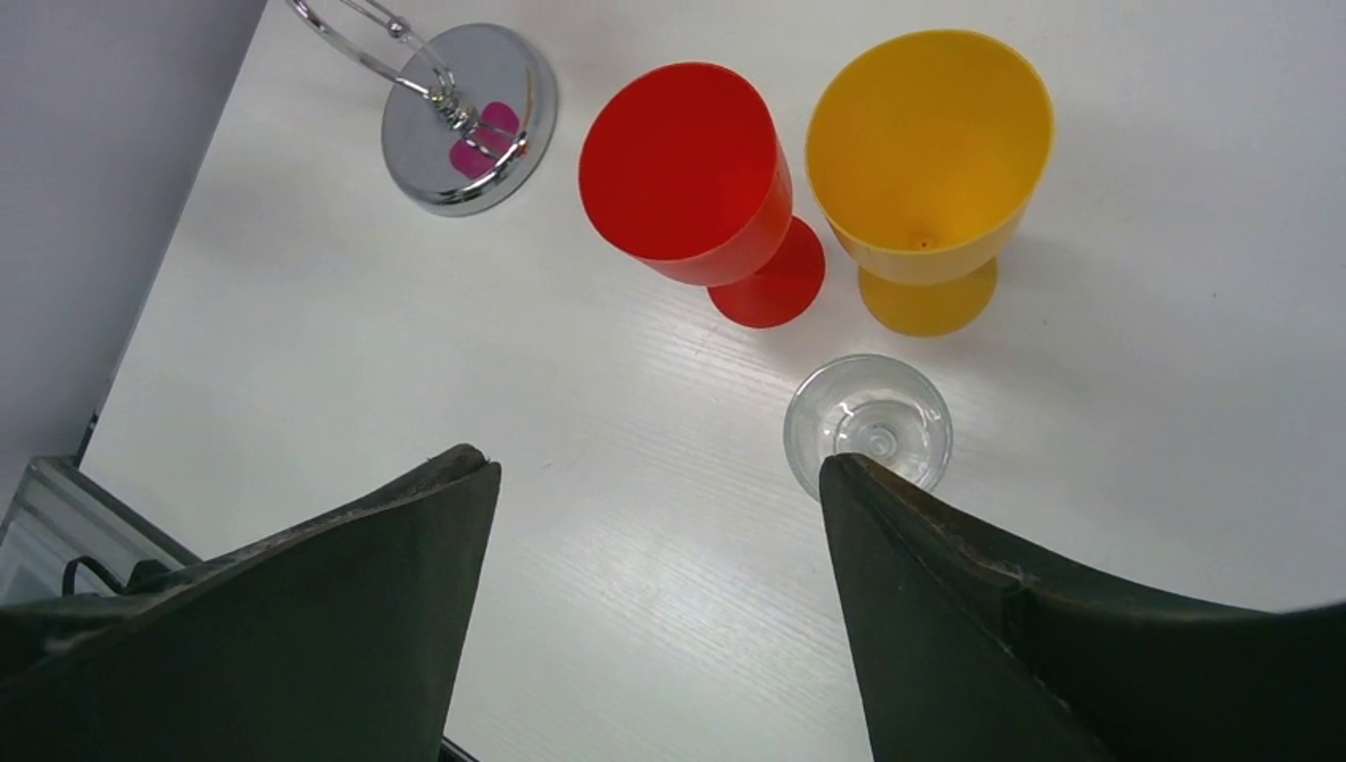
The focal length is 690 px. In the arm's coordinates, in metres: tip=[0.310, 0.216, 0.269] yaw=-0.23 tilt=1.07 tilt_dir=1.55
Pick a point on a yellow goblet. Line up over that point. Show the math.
Yellow goblet: pixel (927, 146)
Where the gripper would land: (826, 480)
Offset right in the image ≈ 0.063 m
Offset up in the image ≈ 0.141 m
Image right, in the arm's axes = (cos(yaw), sin(yaw)) = (cos(-0.23), sin(-0.23)) = (0.974, -0.228)
Image up, in the arm's axes = (-sin(yaw), cos(yaw)) = (0.228, 0.974)
Move = offset right × image right + offset up × image up = 0.063 × (0.974, -0.228) + 0.141 × (0.228, 0.974) = (0.094, 0.123) m
Target = tip + move = (0.310, 0.216) + (0.094, 0.123) = (0.404, 0.339) m
Distance to move = √(0.094² + 0.123²) = 0.155 m
Lined up already (within 0.02 m)? 0.155 ≥ 0.02, so no
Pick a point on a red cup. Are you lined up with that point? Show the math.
Red cup: pixel (684, 173)
Where the gripper would land: (826, 480)
Offset right in the image ≈ -0.044 m
Offset up in the image ≈ 0.140 m
Image right, in the arm's axes = (cos(yaw), sin(yaw)) = (cos(-0.23), sin(-0.23)) = (0.974, -0.228)
Image up, in the arm's axes = (-sin(yaw), cos(yaw)) = (0.228, 0.974)
Move = offset right × image right + offset up × image up = -0.044 × (0.974, -0.228) + 0.140 × (0.228, 0.974) = (-0.011, 0.146) m
Target = tip + move = (0.310, 0.216) + (-0.011, 0.146) = (0.299, 0.362) m
Distance to move = √((-0.011)² + 0.146²) = 0.146 m
Lined up (within 0.02 m)? 0.146 ≥ 0.02, so no
